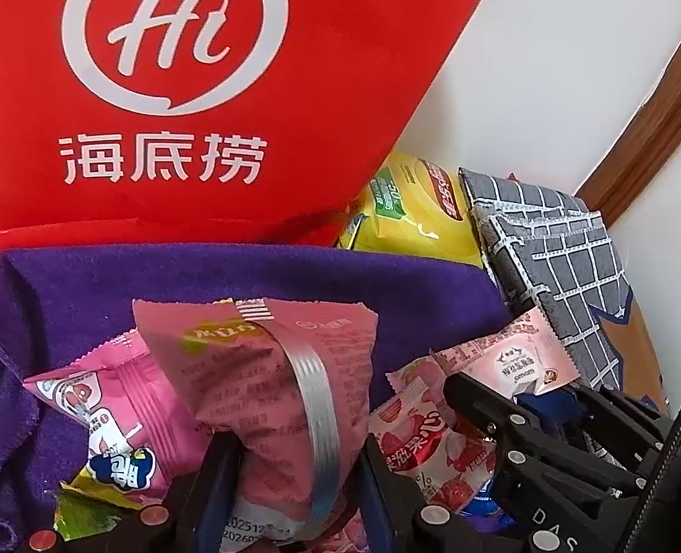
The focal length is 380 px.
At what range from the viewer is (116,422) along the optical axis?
0.331 ft

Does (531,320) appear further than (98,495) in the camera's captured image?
Yes

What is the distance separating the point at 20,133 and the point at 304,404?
6.27 inches

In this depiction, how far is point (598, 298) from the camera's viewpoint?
0.358m

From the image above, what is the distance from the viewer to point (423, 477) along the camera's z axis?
6.23 inches

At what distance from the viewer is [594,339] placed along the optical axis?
324mm

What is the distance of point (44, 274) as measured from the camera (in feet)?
0.520

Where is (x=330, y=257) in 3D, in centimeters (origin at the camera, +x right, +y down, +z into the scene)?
(-0.6, -1.1, 22.8)

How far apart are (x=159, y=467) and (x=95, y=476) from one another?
27 mm

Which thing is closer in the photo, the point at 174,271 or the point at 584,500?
the point at 584,500

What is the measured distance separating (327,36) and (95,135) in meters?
0.103

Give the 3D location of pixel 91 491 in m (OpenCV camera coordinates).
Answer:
(-0.087, 0.073, 0.096)

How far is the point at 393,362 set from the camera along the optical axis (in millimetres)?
233

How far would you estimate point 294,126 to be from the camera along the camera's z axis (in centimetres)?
16.3

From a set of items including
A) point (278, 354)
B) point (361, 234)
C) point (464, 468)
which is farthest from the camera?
point (361, 234)

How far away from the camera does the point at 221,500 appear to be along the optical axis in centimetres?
7.9

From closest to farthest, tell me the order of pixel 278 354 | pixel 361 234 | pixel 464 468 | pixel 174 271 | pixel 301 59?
pixel 278 354 → pixel 301 59 → pixel 464 468 → pixel 174 271 → pixel 361 234

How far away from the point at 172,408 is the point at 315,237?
0.146 meters

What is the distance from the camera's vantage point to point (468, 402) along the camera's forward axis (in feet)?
0.538

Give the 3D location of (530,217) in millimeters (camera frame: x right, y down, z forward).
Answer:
(189, -65, 344)

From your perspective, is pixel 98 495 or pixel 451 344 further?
pixel 451 344

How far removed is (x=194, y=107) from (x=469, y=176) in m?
0.255

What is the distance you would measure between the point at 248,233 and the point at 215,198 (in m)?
0.031
